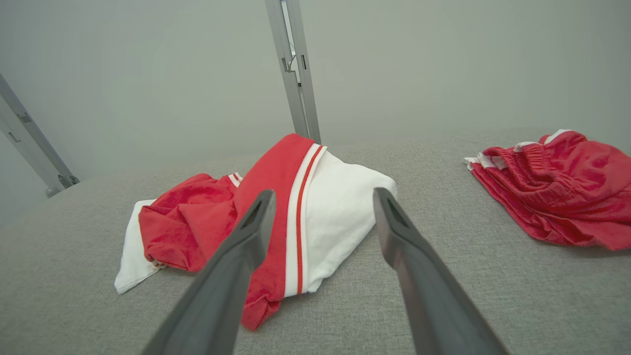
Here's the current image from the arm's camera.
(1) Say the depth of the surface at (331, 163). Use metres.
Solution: The depth is 0.265 m.
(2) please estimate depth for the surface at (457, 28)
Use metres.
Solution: Around 0.563 m.
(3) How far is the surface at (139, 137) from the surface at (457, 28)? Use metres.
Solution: It's about 1.005 m.
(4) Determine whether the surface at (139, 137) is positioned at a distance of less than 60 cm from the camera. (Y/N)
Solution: N
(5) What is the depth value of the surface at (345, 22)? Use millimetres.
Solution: Its depth is about 586 mm.
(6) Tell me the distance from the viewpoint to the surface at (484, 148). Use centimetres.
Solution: 35.8 cm from the camera.
